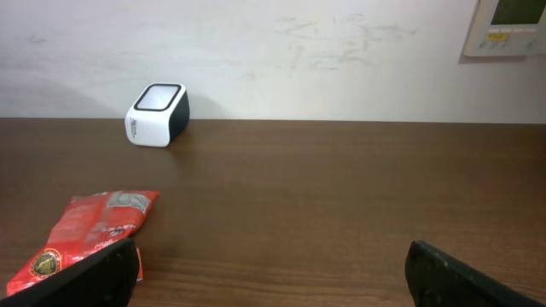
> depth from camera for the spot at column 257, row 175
roughly 43.7 centimetres
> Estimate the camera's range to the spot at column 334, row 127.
roughly 58.9 centimetres
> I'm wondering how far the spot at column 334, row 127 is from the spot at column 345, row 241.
roughly 31.9 centimetres
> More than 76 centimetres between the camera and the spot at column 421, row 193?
no
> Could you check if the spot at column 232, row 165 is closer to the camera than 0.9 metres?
yes
